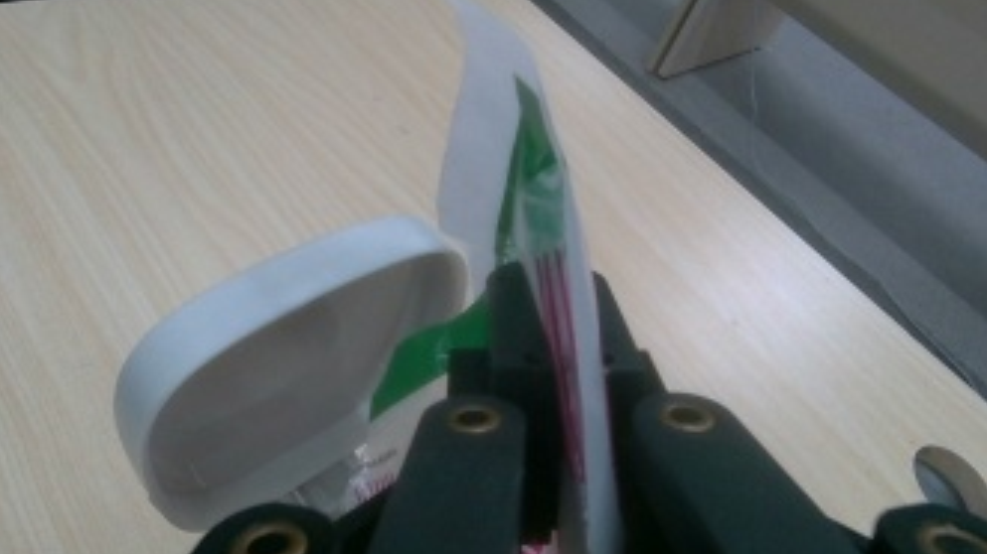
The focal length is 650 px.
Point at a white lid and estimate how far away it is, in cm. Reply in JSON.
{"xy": [254, 370], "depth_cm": 11.7}
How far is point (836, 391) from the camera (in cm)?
37.7
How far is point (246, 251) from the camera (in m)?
0.325
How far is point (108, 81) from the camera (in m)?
0.366
